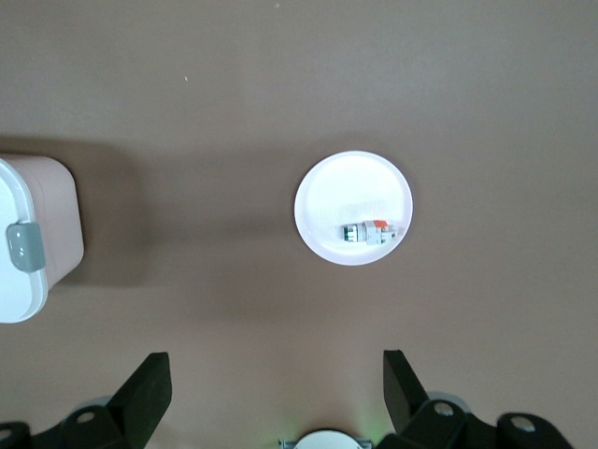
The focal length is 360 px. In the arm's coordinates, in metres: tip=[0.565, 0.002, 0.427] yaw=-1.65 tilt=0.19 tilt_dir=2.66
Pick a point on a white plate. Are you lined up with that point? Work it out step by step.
White plate: pixel (353, 186)
Where the gripper would land: (311, 185)
Error right in the image: about 0.066 m
Error up in the image: about -0.002 m
Image right, in the arm's axes = (cos(yaw), sin(yaw)) = (cos(-1.65), sin(-1.65)) = (-0.079, -0.997)
Image up, in the arm's axes = (-sin(yaw), cos(yaw)) = (0.997, -0.079)
Move = error right * image right + error up * image up = 0.066 * (-0.079, -0.997) + (-0.002) * (0.997, -0.079) = (-0.007, -0.066) m
Target = tip + move = (0.565, 0.002) + (-0.007, -0.066) = (0.558, -0.064) m
Length of the move = sqrt((-0.007)^2 + (-0.066)^2) = 0.066 m
Lined up (within 0.02 m)? 0.066 >= 0.02, so no
